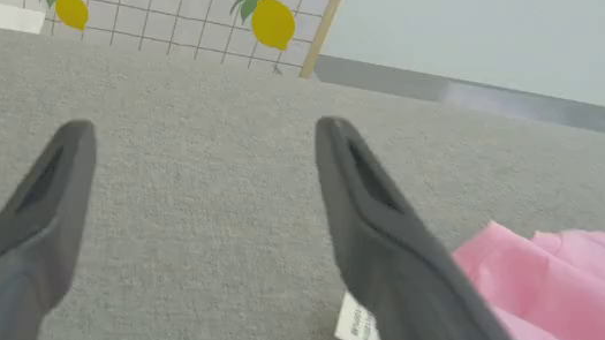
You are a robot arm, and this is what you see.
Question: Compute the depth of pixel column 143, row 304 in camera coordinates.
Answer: Around 22.5 centimetres.

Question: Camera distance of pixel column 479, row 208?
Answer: Estimated at 37.8 centimetres.

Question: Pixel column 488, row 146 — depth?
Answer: Close to 46.3 centimetres.

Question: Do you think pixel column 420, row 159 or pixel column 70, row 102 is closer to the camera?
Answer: Pretty sure it's pixel column 70, row 102.

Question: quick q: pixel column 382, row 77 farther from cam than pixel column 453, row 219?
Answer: yes

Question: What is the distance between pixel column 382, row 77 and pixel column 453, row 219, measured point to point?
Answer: It's about 97.1 centimetres.

